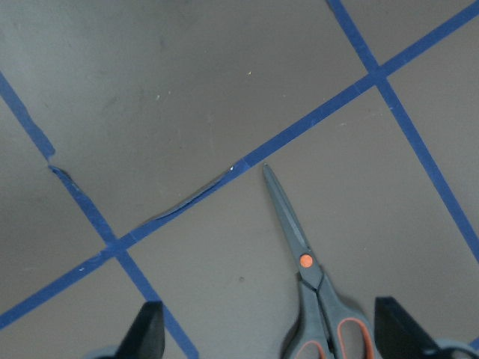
Question: Give the horizontal offset in the image from the fingertips to the scissors. Roughly is fine. Tell me briefly.
Answer: Maybe 0.05 m to the right.

Question: How far ahead of the fingertips, in the direction they point, is the scissors? Roughly is fine. Tell me briefly.
Answer: 0.10 m in the pointing direction.

Question: you need to point at the scissors - up or down in your camera picture? Answer in a sentence.
Answer: It's down.

